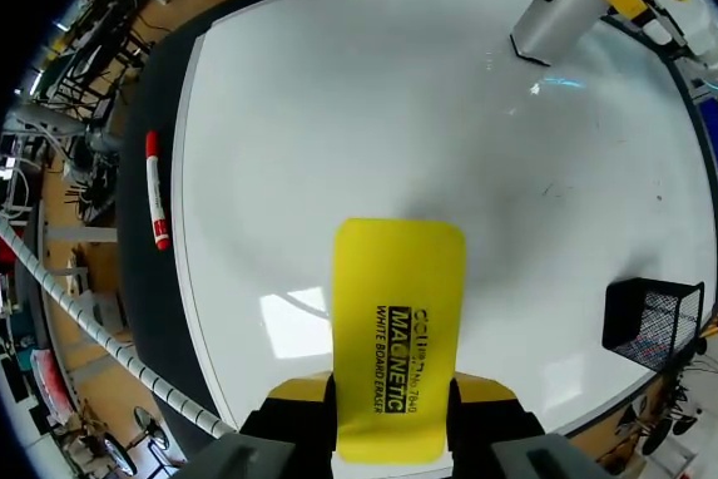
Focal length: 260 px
how wide would u say the yellow eraser near [399, 268] is
A) 0.01 meters
B) 0.02 meters
C) 0.05 meters
D) 0.09 meters

C

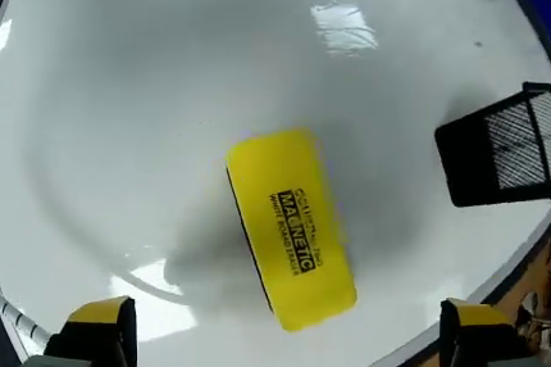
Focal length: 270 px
how wide would u say the yellow rectangular eraser is
A) 0.29 meters
B) 0.05 meters
C) 0.09 meters
D) 0.16 meters

B

